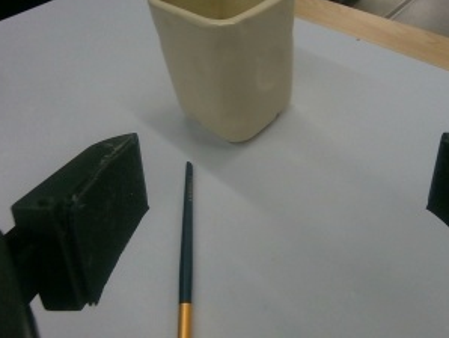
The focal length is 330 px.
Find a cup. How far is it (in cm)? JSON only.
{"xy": [247, 88], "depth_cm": 23.0}
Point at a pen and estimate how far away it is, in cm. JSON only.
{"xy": [186, 233], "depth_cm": 22.1}
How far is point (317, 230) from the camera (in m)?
0.223
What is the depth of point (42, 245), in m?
0.062
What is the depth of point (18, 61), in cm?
37.2
